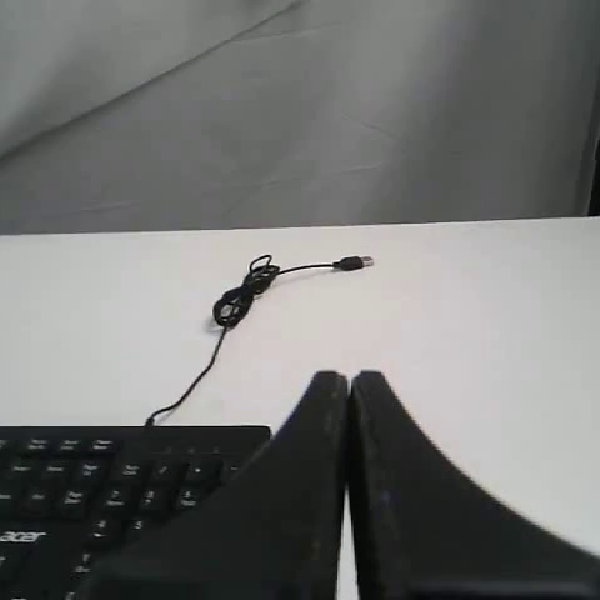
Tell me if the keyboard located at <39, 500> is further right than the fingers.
No.

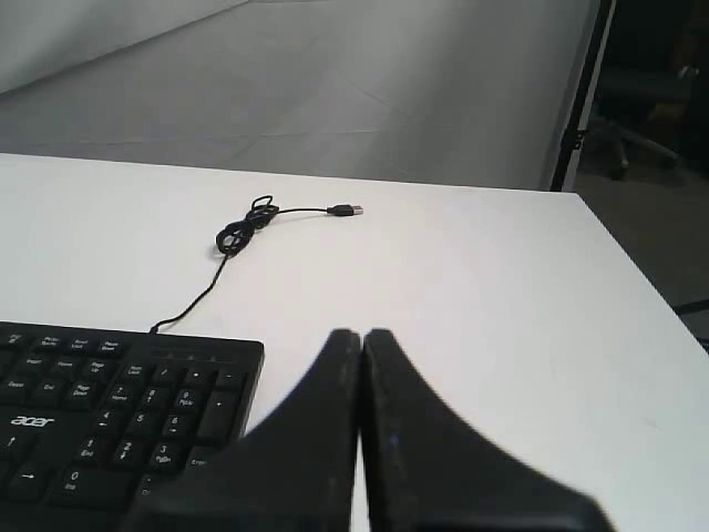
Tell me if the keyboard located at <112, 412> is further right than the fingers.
No.

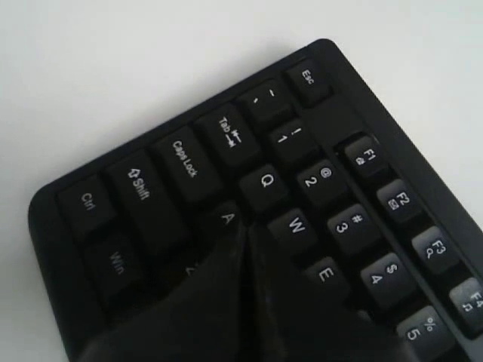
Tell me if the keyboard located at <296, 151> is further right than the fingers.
Yes.

